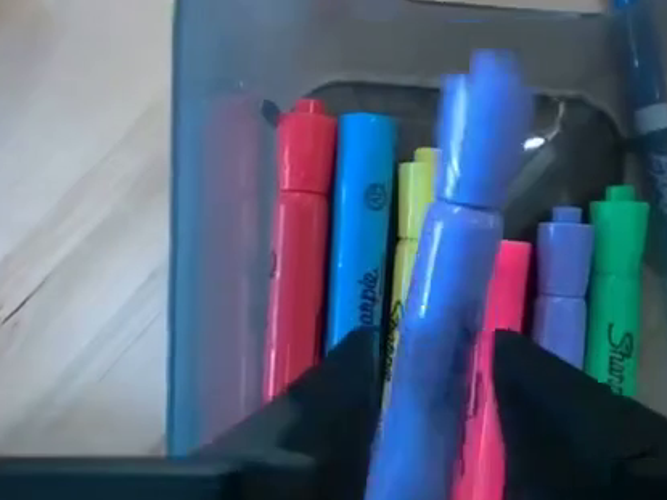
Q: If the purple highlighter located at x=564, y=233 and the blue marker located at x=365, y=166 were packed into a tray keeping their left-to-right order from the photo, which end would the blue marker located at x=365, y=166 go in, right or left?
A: Left.
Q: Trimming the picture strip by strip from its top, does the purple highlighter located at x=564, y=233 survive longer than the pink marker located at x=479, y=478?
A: No.
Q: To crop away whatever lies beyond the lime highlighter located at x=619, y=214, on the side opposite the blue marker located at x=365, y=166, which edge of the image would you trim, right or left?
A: Right.
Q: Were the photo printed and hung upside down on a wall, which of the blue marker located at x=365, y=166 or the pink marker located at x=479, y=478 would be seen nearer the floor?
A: The blue marker.
